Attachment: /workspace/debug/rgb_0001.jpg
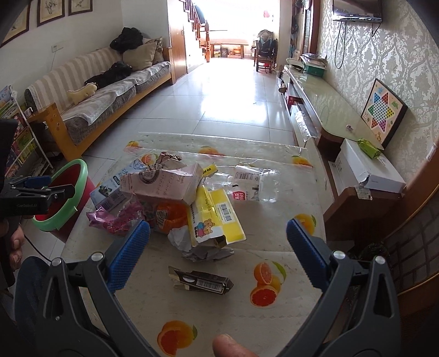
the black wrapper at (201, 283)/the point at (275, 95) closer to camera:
black wrapper at (201, 283)
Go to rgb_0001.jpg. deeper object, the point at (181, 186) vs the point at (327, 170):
point at (327, 170)
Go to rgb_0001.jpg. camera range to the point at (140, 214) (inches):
9.7
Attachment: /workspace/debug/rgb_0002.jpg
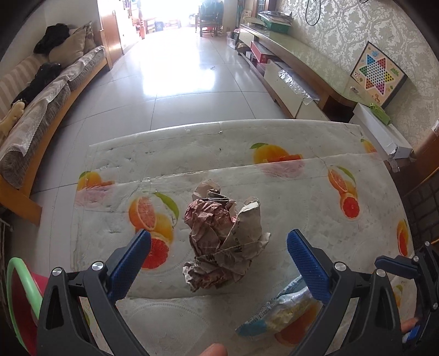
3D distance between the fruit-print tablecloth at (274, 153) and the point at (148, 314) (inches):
9.1
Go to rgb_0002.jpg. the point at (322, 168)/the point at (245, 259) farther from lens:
point at (322, 168)
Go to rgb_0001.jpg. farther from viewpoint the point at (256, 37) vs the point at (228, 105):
point at (256, 37)
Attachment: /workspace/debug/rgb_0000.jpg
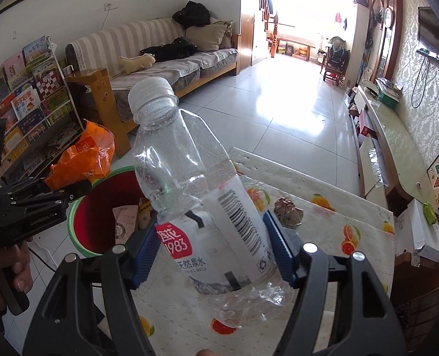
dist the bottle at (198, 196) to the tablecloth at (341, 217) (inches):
15.7
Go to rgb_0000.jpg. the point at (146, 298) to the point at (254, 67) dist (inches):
118.6
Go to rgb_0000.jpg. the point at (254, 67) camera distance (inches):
95.5
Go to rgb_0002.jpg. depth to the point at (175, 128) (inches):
8.6
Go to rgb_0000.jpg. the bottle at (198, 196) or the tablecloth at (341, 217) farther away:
tablecloth
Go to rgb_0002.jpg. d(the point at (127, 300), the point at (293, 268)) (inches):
6.5
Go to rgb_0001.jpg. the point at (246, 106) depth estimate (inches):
63.2
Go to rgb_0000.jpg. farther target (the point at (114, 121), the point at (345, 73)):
point at (345, 73)
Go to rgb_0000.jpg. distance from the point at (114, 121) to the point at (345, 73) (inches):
130.1
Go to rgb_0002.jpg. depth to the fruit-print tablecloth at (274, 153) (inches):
8.1
